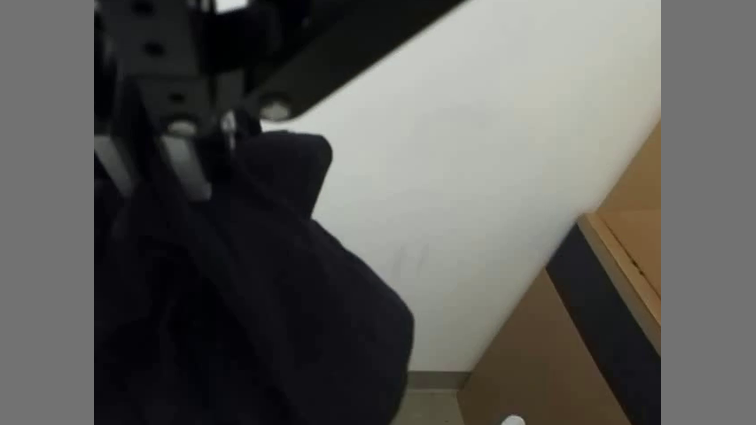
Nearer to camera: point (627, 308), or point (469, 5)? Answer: point (469, 5)
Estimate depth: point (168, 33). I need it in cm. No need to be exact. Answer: 9 cm
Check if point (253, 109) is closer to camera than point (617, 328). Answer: yep
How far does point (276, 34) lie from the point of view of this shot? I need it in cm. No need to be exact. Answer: 12 cm
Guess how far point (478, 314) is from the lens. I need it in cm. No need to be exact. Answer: 177 cm
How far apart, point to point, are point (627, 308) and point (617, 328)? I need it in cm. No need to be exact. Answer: 5 cm
